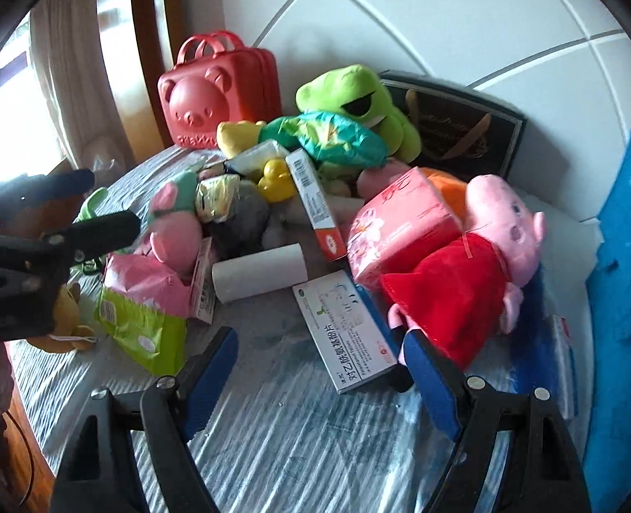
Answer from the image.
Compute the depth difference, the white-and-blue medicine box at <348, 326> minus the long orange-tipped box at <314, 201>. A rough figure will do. -4 cm.
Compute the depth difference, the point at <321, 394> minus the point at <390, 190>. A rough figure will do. -5 cm.
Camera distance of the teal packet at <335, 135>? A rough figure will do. 27 cm.
